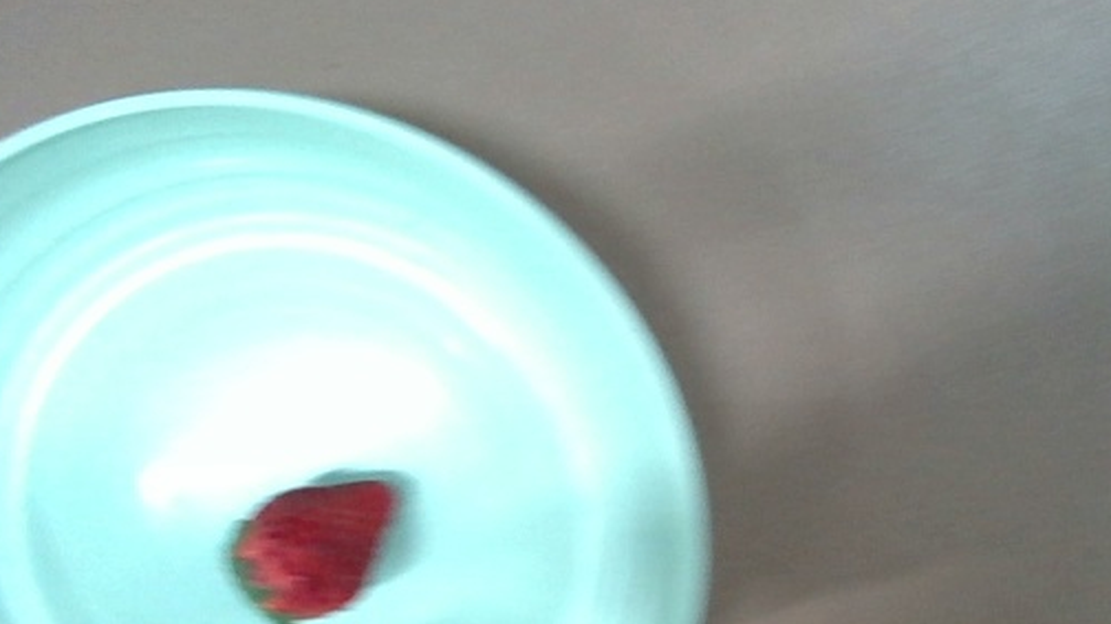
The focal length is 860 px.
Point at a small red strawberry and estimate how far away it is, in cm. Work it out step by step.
Location: (303, 556)
Edge pixels: (295, 491), (351, 601)
Apparent size = sqrt((351 - 295)^2 + (601 - 491)^2) = 123 px
True size: about 2.8 cm
Distance from the camera = focal length * true size / apparent size = 860 * 2.8 / 123 = 19.6 cm
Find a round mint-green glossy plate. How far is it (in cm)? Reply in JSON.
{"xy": [243, 294], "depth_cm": 20.1}
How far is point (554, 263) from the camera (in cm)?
18.7
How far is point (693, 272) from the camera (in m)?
0.210
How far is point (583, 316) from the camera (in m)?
0.192
